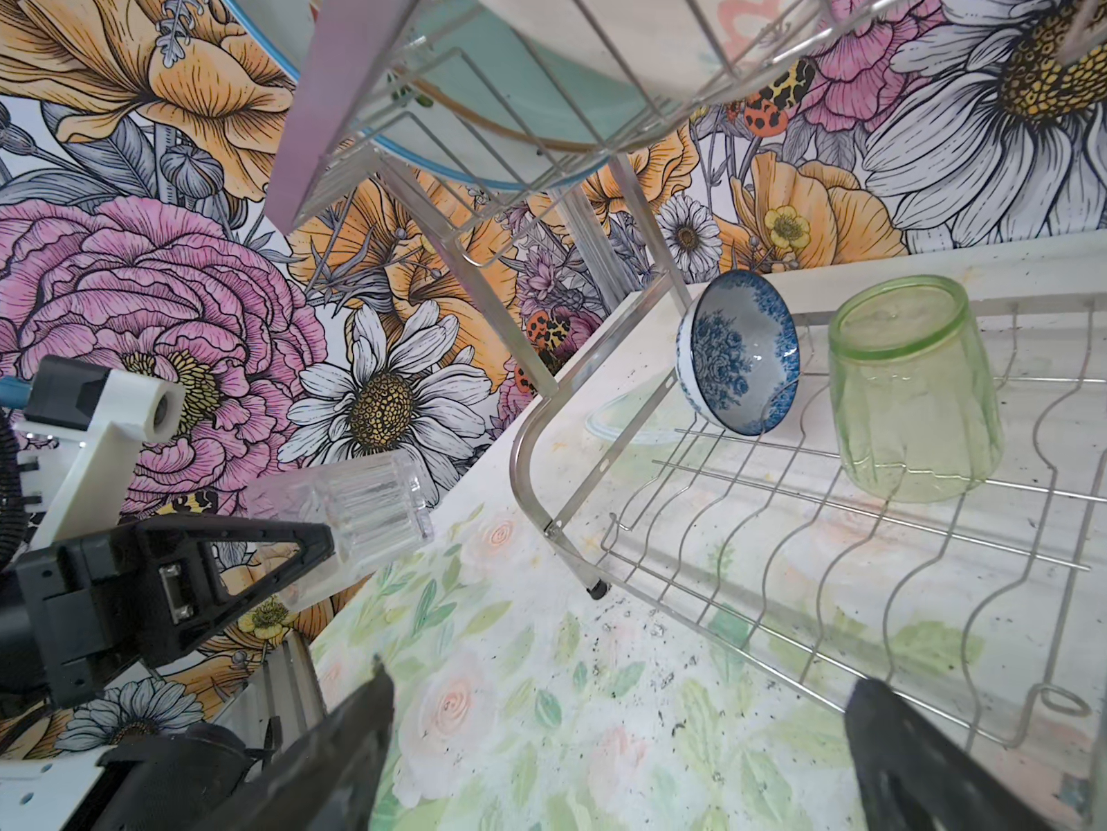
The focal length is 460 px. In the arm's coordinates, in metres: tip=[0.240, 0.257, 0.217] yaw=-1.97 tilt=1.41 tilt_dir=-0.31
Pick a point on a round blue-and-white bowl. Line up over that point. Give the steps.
Round blue-and-white bowl: pixel (741, 361)
Spot straight below the gripper: below the image
Offset right in the image ≈ 0.049 m
Offset up in the image ≈ 0.317 m
Image right, in the arm's axes = (cos(yaw), sin(yaw)) = (cos(-1.97), sin(-1.97)) = (-0.389, -0.921)
Image up, in the arm's axes = (-sin(yaw), cos(yaw)) = (0.921, -0.389)
Move = offset right × image right + offset up × image up = 0.049 × (-0.389, -0.921) + 0.317 × (0.921, -0.389) = (0.273, -0.168) m
New position = tip + move = (0.240, 0.257) + (0.273, -0.168) = (0.513, 0.089) m
Distance to move = √(0.273² + (-0.168)²) = 0.321 m
Lined up already (within 0.02 m)? 0.321 ≥ 0.02, so no
